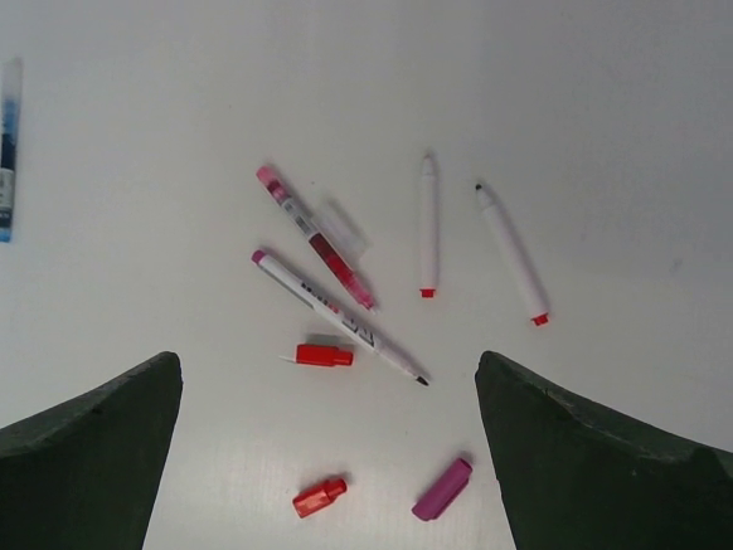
Query: Which way — left or right — should the gripper slide to avoid the magenta cap at (451, 483)?
a. right b. left
Result: b
Query: quick one: in the image, would the magenta cap at (451, 483) go down or up to get to the red pen cap at (318, 355)?
a. up b. down
Result: a
Query: For the red pen cap at (318, 355), the stationary target, which direction must the magenta cap at (451, 483) be moved horizontally in the image?
a. right b. left
Result: b
Query: Hey, if I nudge the gripper 2 inches forward, are the fingertips going to end up short of the red pen cap at (318, 355)?
a. Yes b. No
Result: a
